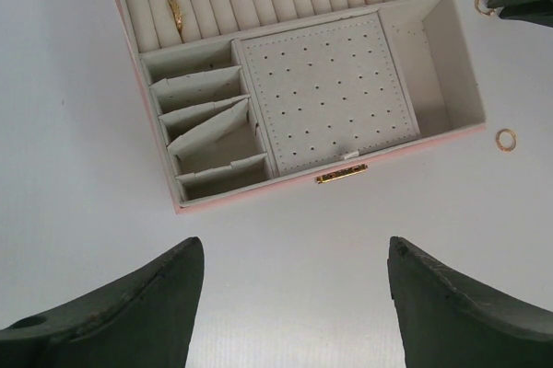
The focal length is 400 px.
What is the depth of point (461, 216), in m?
0.369
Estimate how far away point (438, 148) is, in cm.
36.7
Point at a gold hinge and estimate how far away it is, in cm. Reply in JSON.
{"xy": [360, 168], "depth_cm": 27.8}
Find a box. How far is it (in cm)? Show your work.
Pixel: (287, 101)
Edges: (144, 97), (458, 23)
Size in the image = sqrt((458 - 144)^2 + (97 - 23)^2) = 323 px
True size ≈ 22.6 cm
Distance = focal length * true size / size in the image = 400 * 22.6 / 323 = 28.0 cm
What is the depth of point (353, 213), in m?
0.352
